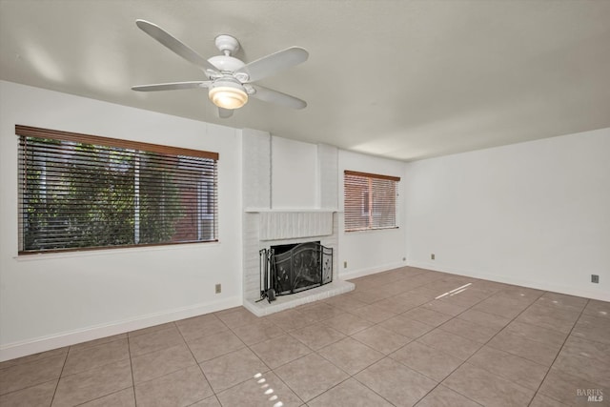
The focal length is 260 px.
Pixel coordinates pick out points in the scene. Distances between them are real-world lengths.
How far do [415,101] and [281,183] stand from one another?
2.28 metres

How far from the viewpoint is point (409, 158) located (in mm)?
5879

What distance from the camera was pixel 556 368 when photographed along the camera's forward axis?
225 centimetres

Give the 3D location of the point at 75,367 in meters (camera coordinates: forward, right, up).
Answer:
(2.29, -2.04, -1.46)

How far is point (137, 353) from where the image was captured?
2.52m

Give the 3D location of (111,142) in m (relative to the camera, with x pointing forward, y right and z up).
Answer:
(2.85, -2.14, 0.67)

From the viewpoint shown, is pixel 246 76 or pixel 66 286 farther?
pixel 66 286

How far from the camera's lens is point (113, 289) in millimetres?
2854

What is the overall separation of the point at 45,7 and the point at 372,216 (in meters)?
5.31

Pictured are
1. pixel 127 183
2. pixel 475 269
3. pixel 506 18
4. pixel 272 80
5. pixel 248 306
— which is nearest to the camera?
pixel 506 18

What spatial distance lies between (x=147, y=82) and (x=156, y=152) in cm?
100

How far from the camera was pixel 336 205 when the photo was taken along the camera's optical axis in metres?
4.88

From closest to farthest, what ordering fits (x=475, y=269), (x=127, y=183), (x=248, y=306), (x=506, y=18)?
(x=506, y=18), (x=127, y=183), (x=248, y=306), (x=475, y=269)

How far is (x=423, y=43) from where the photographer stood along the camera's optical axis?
181 cm

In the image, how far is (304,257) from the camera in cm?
429

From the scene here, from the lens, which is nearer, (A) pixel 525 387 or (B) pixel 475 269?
(A) pixel 525 387

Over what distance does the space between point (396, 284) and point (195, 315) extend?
339 cm

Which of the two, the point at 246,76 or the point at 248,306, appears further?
the point at 248,306

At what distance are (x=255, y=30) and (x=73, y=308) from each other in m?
3.17

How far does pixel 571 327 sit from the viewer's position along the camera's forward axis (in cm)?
300

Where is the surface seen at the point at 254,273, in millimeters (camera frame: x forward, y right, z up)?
(3777, -733, -1020)

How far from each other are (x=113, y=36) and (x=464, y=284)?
226 inches

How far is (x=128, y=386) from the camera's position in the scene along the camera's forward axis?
6.75 ft
